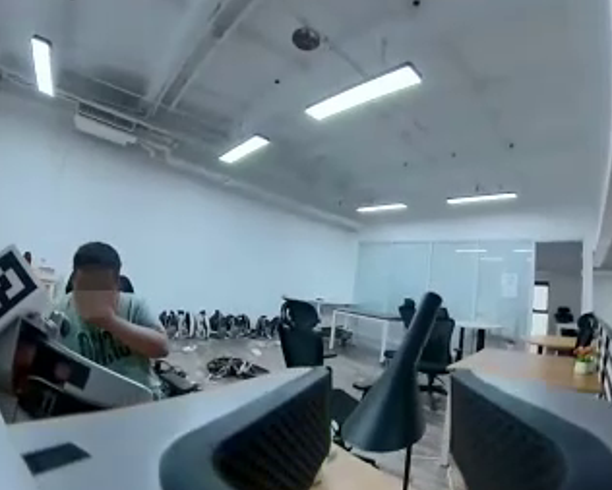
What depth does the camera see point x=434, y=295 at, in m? About 0.559m
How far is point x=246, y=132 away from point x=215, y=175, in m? About 0.928m
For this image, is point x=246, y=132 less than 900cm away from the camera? Yes
